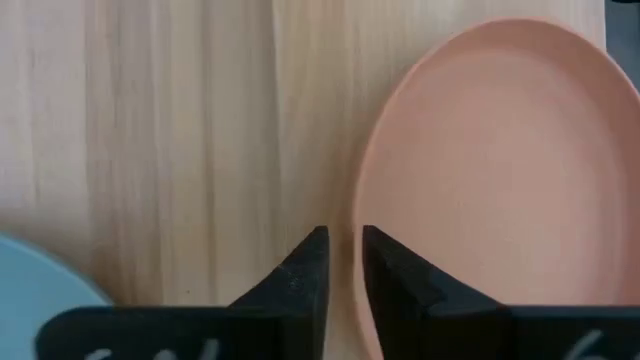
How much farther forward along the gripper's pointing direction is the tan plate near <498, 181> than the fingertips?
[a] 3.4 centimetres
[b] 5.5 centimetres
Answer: b
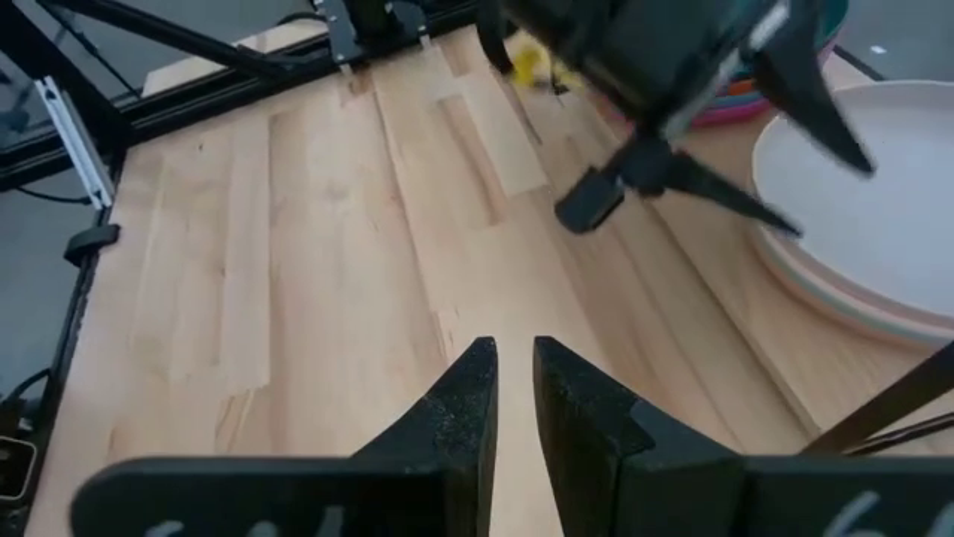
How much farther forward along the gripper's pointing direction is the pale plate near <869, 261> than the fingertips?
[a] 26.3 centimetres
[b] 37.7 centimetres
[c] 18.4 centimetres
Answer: c
